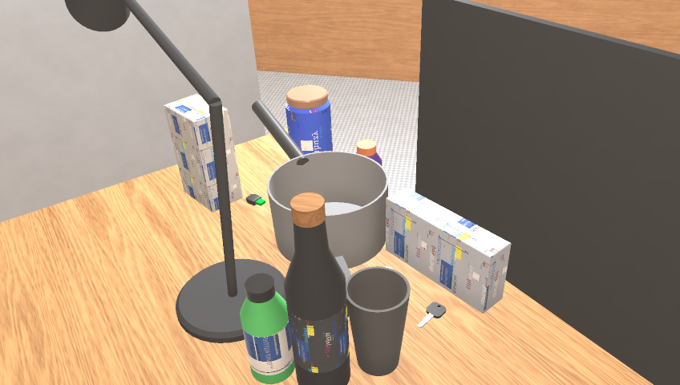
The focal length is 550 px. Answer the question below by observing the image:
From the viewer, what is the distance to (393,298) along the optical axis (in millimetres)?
598

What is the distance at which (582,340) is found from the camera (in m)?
0.63

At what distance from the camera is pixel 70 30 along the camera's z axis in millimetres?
956

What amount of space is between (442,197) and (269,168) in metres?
0.55

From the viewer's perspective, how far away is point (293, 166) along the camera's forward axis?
825 mm

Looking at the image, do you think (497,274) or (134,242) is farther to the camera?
(134,242)

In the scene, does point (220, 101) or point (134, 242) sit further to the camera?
point (134, 242)

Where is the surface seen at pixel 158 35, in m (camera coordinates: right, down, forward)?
(-0.184, -0.159, 0.556)

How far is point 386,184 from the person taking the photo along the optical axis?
750mm

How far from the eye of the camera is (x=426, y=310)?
67.8 centimetres

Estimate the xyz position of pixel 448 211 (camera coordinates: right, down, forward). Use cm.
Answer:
(13.9, 2.4, 70.0)

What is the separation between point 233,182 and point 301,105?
0.544ft

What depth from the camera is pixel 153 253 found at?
31.45 inches

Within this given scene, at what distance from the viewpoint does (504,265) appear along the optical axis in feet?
2.15

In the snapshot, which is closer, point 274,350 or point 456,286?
point 274,350

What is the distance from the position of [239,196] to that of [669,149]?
0.68 m

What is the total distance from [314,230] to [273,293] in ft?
0.35
